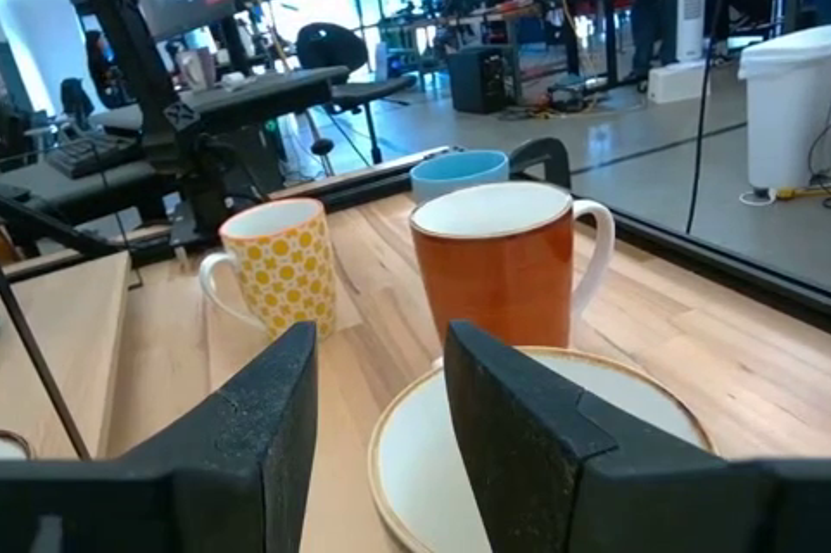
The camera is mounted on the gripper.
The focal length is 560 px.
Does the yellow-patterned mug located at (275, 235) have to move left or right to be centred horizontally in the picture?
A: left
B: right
B
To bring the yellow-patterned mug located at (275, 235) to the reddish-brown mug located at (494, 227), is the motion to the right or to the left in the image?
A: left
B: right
B
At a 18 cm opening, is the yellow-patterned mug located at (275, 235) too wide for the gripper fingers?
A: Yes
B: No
B
